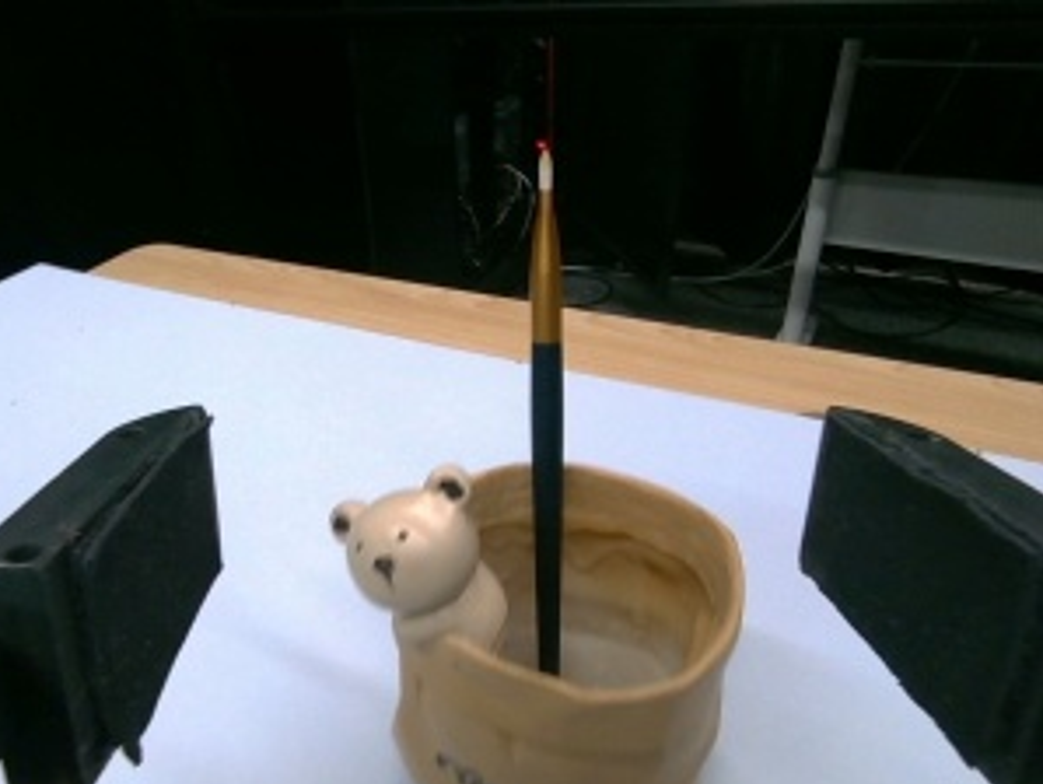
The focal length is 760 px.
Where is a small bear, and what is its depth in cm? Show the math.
Pixel: (411, 537)
Edges: (396, 490), (443, 632)
Apparent span = sqrt((443 - 396)**2 + (632 - 490)**2) = 150 px
Actual span ~ 3.1 cm
Distance = focal length * actual span / apparent span = 760 * 3.1 / 150 = 15.7 cm
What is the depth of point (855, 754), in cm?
20.5
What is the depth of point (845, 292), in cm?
186.5
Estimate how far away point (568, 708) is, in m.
0.145
